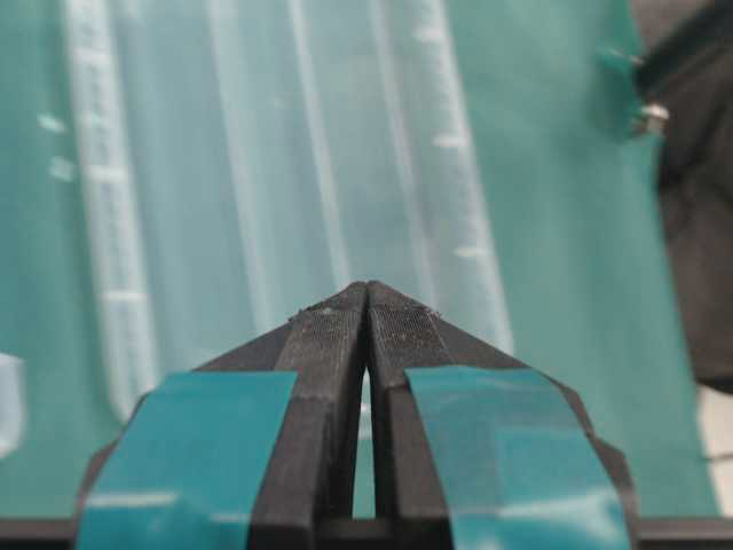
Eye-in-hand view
**From where the camera stands, is pixel (136, 218) or pixel (731, 155) closer? Answer in a sentence.**
In the depth comparison of pixel (136, 218) and pixel (731, 155), the closer one is pixel (136, 218).

**From pixel (424, 422), how far is the lid at pixel (286, 172)? Answer in a sentence.**
The direct distance between pixel (424, 422) and the lid at pixel (286, 172) works out to 31.4 cm.

**Checking: how far is the lid at pixel (286, 172) from my camera right now? Answer in a sentence.**
The distance between the lens and the lid at pixel (286, 172) is 38.3 cm.

**How far does pixel (424, 422) lie from the point of view of this shot? Answer in a sentence.**
By my estimate, pixel (424, 422) is 7.9 cm from the camera.

**Pixel (570, 308) — depth? Answer in a sentence.**
In camera coordinates, pixel (570, 308) has a depth of 39.6 cm.

**Depth estimate for pixel (48, 227), please. Answer in a sentence.**
The distance between the lens and pixel (48, 227) is 35.6 cm.

